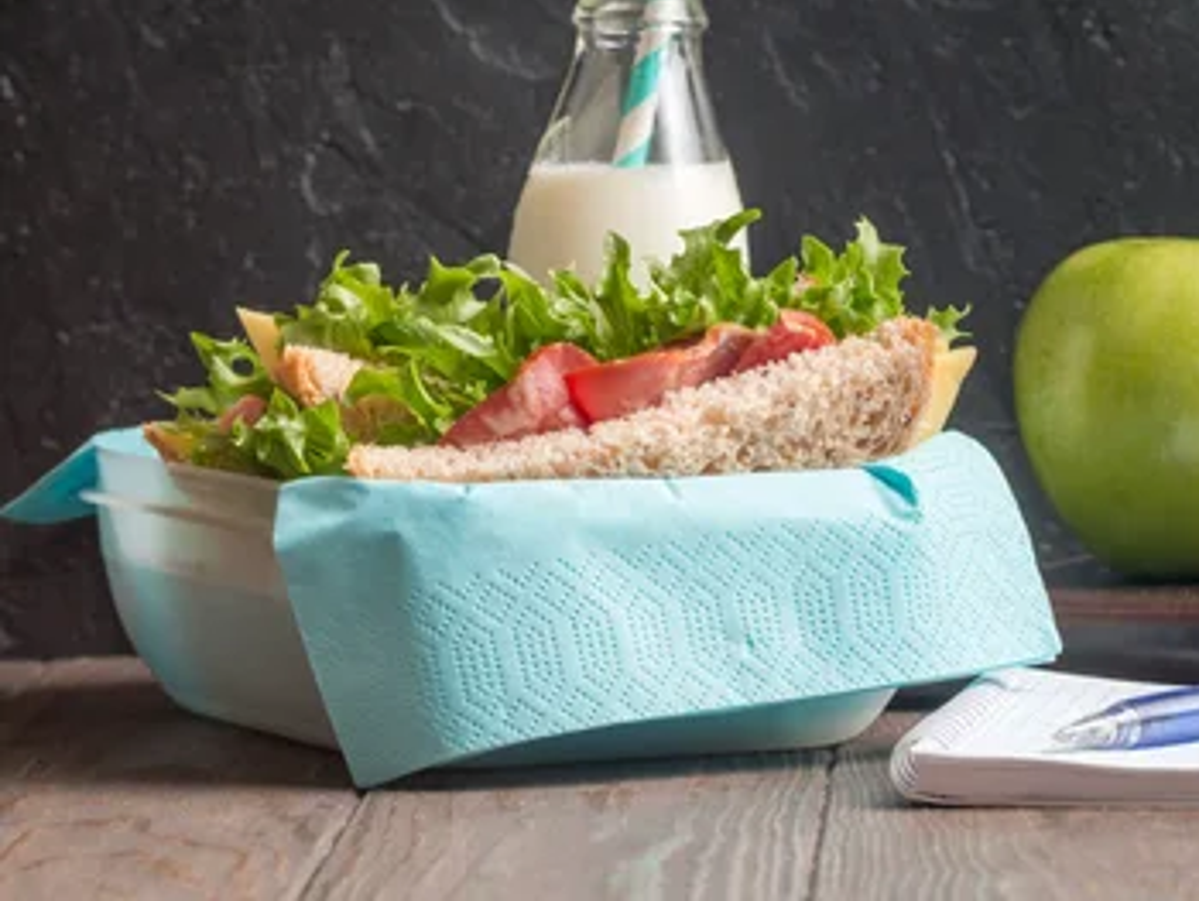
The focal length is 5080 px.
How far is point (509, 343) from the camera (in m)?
1.022
